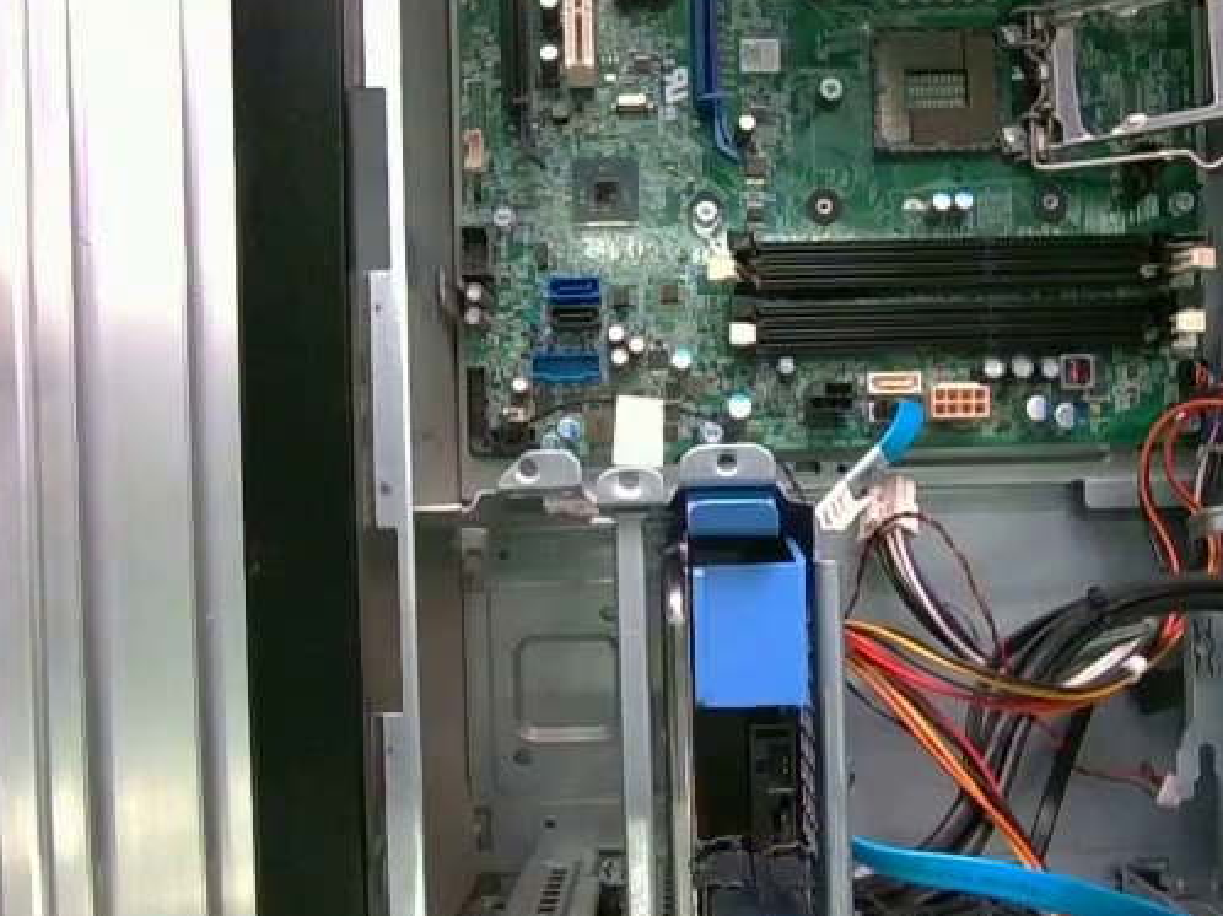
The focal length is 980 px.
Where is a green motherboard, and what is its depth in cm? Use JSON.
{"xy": [843, 101], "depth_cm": 31.6}
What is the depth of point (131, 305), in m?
0.33
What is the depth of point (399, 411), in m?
0.17
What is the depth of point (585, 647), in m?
0.33
